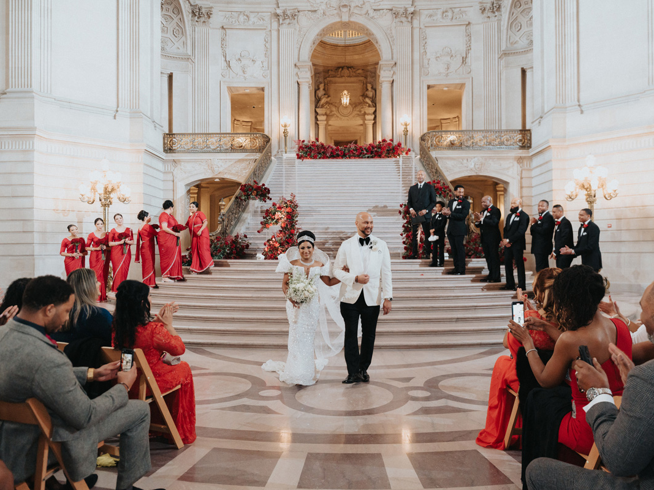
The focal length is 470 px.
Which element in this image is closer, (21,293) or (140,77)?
(21,293)

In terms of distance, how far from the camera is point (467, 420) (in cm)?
369

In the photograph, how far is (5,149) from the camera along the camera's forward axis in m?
11.4

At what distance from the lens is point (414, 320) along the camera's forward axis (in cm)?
710

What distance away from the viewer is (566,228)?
816cm

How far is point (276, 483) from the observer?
8.87 feet

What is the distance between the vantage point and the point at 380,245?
4777 millimetres

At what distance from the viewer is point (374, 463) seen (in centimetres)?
296

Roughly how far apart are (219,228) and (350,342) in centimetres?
809

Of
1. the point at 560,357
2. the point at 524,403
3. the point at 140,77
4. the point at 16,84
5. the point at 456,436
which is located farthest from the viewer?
the point at 140,77

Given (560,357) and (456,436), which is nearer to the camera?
(560,357)

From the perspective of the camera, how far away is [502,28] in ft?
63.1

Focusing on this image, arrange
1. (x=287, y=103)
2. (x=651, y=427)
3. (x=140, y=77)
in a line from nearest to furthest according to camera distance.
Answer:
(x=651, y=427) < (x=140, y=77) < (x=287, y=103)

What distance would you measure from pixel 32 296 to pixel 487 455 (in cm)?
281

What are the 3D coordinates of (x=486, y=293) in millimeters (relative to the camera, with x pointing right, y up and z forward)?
(2746, -828, 7963)

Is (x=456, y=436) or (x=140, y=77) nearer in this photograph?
(x=456, y=436)

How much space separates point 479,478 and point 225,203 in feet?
65.9

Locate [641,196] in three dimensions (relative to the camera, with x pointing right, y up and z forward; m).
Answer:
(7.66, 1.19, 11.19)

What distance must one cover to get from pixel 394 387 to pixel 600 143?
34.8ft

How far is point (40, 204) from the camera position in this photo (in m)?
11.6

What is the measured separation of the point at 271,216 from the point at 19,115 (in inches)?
259

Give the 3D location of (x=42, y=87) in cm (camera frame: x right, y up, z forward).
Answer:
(-717, 397, 1185)

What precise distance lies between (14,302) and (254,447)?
1.85 m
